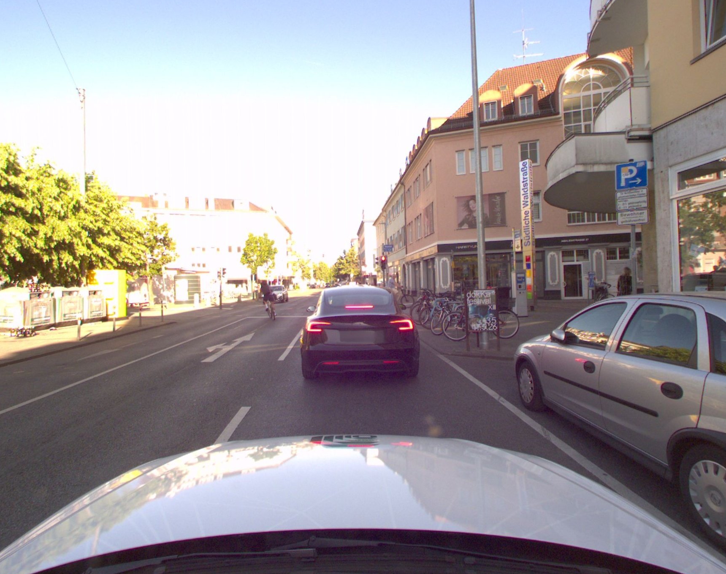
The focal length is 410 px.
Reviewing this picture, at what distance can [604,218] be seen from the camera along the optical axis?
24948 millimetres

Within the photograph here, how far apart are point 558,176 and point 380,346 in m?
6.69

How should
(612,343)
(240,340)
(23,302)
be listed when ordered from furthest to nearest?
(23,302) > (240,340) > (612,343)

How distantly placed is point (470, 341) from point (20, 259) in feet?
50.1

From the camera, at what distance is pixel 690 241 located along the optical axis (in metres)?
8.55

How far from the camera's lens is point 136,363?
8140mm

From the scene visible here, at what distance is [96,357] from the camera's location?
943cm

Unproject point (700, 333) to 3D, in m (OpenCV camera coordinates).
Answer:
(2.10, 0.28, 2.72)

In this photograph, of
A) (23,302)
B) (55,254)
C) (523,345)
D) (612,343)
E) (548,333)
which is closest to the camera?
(612,343)

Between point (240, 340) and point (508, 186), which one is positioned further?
point (508, 186)

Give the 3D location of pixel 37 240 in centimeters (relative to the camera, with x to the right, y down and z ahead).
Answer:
(-1227, -171, 1456)

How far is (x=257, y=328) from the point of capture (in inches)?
547

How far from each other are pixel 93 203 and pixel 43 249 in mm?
4135

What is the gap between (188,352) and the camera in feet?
30.9

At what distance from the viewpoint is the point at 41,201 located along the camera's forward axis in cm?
1514

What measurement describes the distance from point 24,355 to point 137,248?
12.0 m

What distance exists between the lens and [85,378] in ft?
22.6

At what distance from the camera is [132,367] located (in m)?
7.80

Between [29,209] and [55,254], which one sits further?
[55,254]

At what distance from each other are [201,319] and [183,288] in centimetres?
1830

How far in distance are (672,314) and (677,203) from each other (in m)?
6.97

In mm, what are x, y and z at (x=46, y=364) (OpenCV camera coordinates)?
(-7192, 1720, 8829)

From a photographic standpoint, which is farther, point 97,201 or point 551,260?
point 551,260
